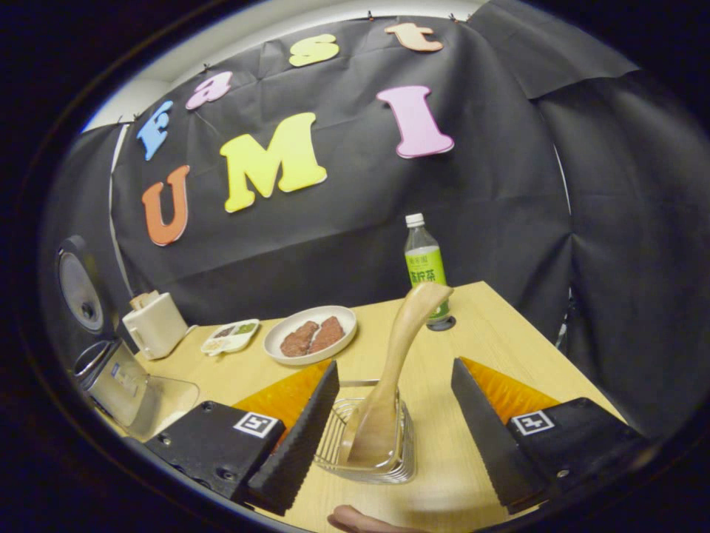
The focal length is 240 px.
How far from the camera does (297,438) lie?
69mm

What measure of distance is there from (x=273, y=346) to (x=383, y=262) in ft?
1.30

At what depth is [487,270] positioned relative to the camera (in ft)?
2.10

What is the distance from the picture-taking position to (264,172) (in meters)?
0.67

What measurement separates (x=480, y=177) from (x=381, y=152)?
0.30m

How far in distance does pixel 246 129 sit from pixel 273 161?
0.687 ft

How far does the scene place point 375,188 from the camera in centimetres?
62.7

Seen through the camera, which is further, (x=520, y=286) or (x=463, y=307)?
(x=520, y=286)

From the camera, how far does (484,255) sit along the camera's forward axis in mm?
631

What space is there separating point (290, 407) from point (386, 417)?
7.9 centimetres

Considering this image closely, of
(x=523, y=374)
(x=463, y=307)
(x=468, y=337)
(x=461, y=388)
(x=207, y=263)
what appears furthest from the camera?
(x=207, y=263)

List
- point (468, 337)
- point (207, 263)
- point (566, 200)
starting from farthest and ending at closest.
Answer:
point (207, 263), point (566, 200), point (468, 337)

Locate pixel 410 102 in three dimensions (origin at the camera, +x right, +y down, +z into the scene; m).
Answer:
(0.141, -0.572, 0.547)

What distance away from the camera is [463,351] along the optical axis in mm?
303

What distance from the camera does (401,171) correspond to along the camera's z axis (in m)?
0.60

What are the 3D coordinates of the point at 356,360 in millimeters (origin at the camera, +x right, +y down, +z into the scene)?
(-1, 172, 359)

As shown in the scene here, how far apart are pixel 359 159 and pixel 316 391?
2.173 feet

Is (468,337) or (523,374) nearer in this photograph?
(523,374)

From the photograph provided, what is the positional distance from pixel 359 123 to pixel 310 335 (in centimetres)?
67.0

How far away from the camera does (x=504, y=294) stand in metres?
0.65

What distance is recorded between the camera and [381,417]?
0.435 feet

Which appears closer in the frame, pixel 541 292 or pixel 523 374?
pixel 523 374

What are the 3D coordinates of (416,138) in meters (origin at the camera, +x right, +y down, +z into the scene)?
(0.158, -0.416, 0.571)
